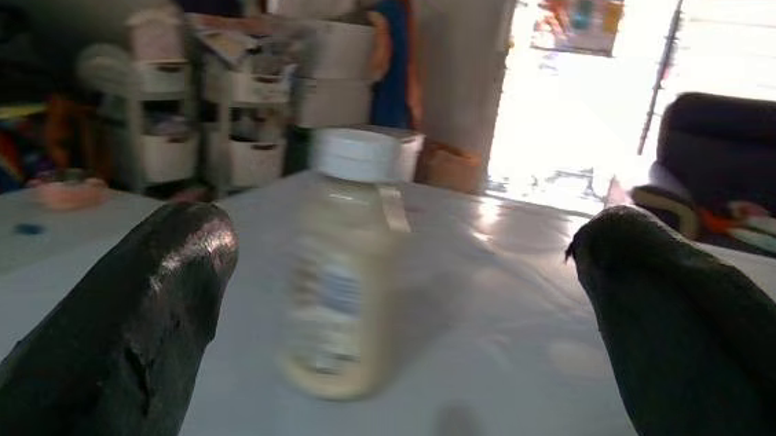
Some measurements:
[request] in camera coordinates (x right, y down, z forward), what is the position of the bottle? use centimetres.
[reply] [-0.4, 0.9, 25.4]
